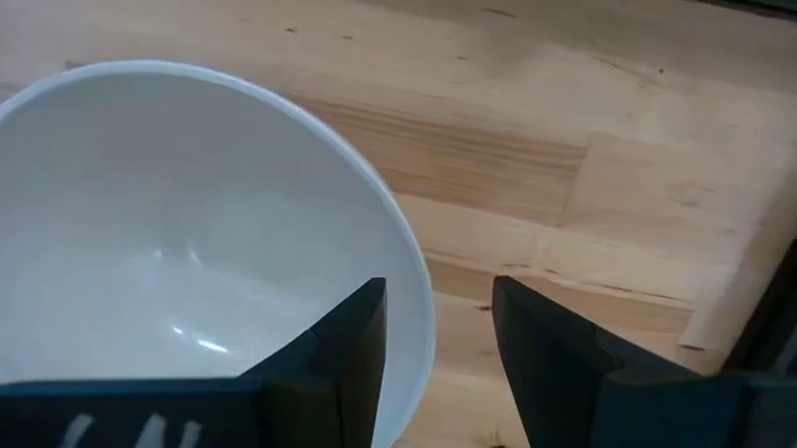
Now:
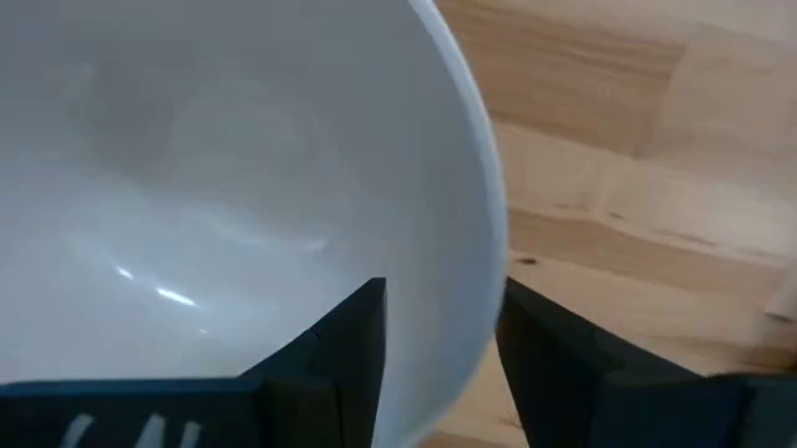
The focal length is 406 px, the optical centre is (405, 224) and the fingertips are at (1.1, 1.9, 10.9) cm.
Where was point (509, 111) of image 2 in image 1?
[457, 195]
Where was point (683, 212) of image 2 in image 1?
[601, 266]
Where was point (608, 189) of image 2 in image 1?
[542, 252]
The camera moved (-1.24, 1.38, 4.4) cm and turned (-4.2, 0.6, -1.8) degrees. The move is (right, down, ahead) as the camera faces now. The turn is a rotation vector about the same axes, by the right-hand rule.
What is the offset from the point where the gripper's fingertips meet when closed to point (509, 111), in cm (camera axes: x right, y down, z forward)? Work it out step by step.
Match in image 1: (457, 195)
Lens distortion: small
Without the rotation = (457, 195) rotated by (4.2, -0.6, 1.8) degrees = (454, 167)
Disparity in y = 167 - 111 = 56 px
Pixels from centre = 167 - 224 = -57 px
Depth = (focal length × move down - pixels from centre × move ahead) / disparity = (406 × 1.38 - (-57) × 4.4) / 56 = (560.28 - (-250.8)) / 56 = 811.08 / 56 = 14.5 cm
Right of the camera = (x - centre x) × depth / focal length = (509 - 405) × 14.5 / 406 = 3.7 cm
Down from the camera = (y - centre y) × depth / focal length = (111 - 224) × 14.5 / 406 = -4.0 cm
Offset = (right, down, depth) - fingertips = (3.7, -4.0, 14.5) - (1.1, 1.9, 10.9) = (2.6, -5.9, 3.6) cm
Would the fingertips close on that exact spot? no
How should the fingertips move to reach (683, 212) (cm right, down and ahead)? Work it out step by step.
Match in image 1: (601, 266)
Lens distortion: small
Without the rotation = (601, 266) rotated by (4.2, -0.6, 1.8) degrees = (594, 242)
Disparity in x = 594 - 683 = -89 px
Pixels from centre = 594 - 405 = 189 px
Depth = (focal length × move right - pixels from centre × move ahead) / disparity = (406 × (-1.24) - 189 × 4.4) / (-89) = (-503.44 - 831.6) / (-89) = -1335.04 / (-89) = 15.0 cm
Right of the camera = (x - centre x) × depth / focal length = (683 - 405) × 15.0 / 406 = 10.3 cm
Down from the camera = (y - centre y) × depth / focal length = (212 - 224) × 15.0 / 406 = -0.4 cm
Offset = (right, down, depth) - fingertips = (10.3, -0.4, 15.0) - (1.1, 1.9, 10.9) = (9.2, -2.3, 4.1) cm
Would the fingertips close on that exact spot? no
